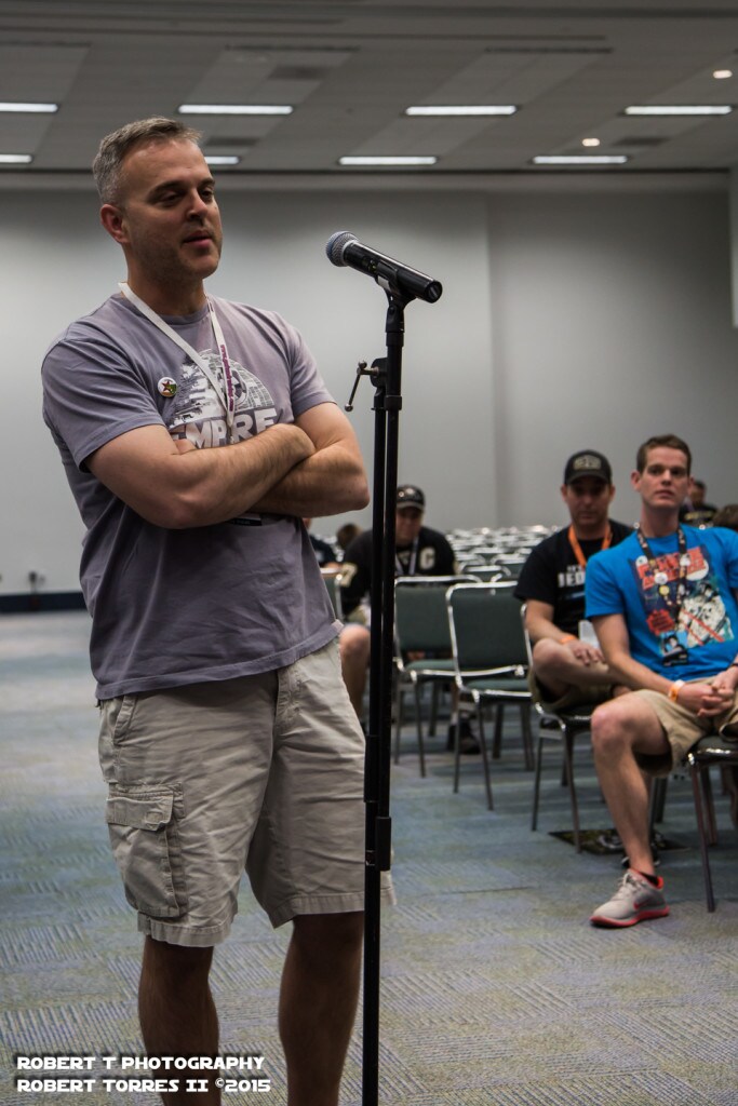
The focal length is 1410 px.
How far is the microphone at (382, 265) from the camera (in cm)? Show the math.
Edge pixels: (327, 241), (438, 301)
Real span parallel to the image plane ≈ 18.0 cm
Apparent span = √((438 − 327)² + (301 − 241)²) = 126 px
Depth = focal length × real span ÷ apparent span = 1410 × 18.0 ÷ 126 = 201.4 cm
